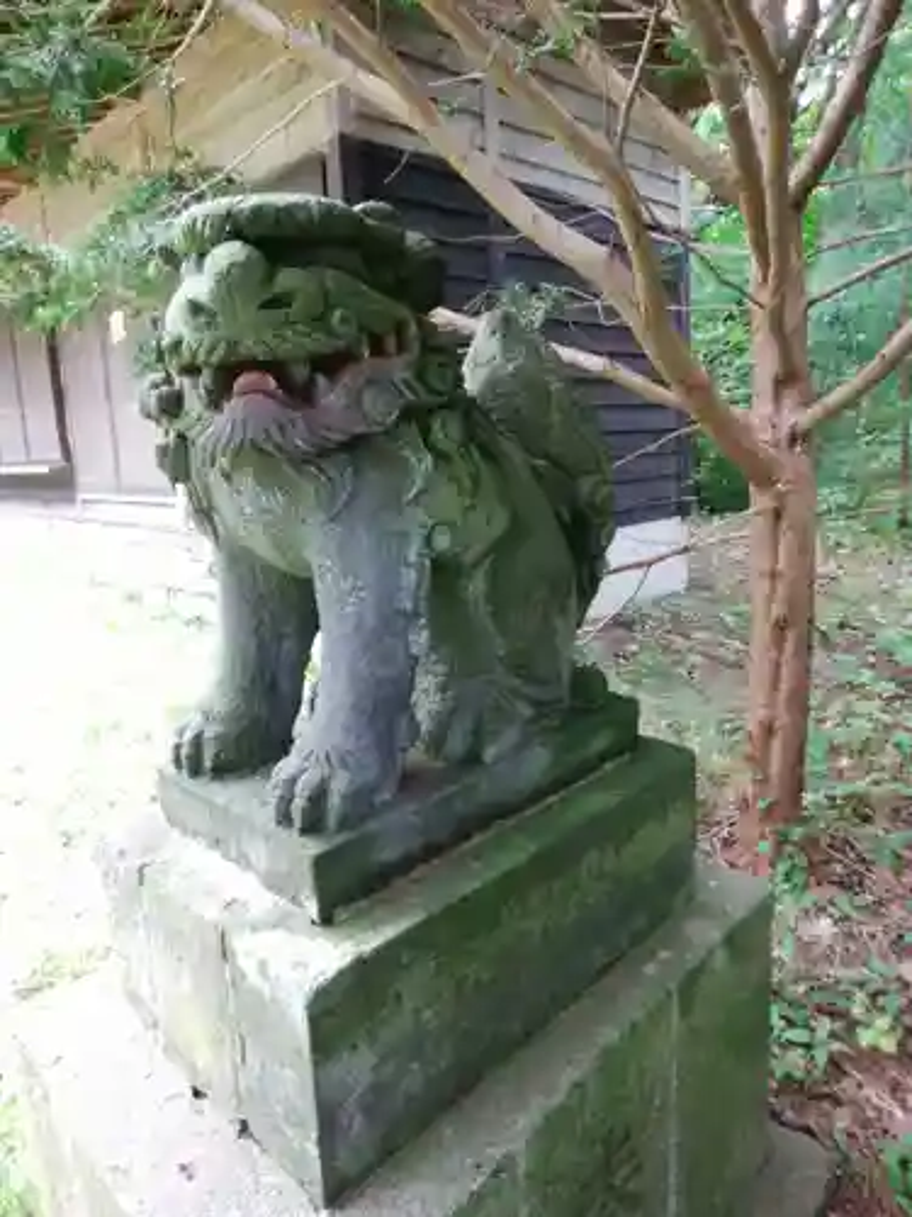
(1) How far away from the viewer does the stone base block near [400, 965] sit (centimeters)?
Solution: ~150 centimetres
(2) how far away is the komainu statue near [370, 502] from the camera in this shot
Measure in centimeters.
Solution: ~155 centimetres
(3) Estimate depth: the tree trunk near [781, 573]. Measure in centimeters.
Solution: ~266 centimetres
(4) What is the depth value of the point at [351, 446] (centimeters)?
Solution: ~155 centimetres
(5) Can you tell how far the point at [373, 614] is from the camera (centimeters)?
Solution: ~155 centimetres
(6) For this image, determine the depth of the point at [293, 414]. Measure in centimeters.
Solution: ~147 centimetres
